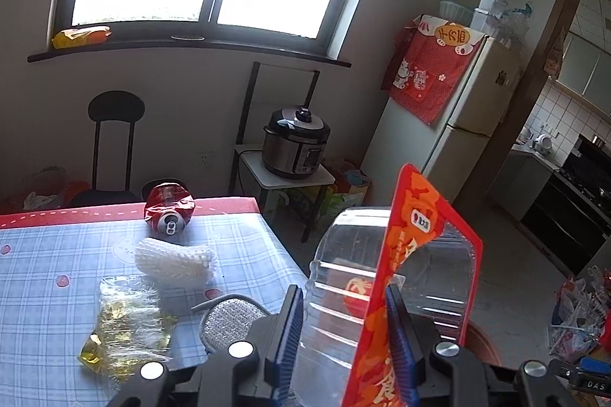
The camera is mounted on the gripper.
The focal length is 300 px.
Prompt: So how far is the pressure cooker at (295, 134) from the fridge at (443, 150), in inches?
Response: Approximately 29.4 inches.

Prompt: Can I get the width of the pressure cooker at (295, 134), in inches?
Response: I'd estimate 10.4 inches.

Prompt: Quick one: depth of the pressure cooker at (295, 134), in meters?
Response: I'd say 1.160 meters.

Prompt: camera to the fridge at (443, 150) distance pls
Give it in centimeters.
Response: 142.0 centimeters or so.

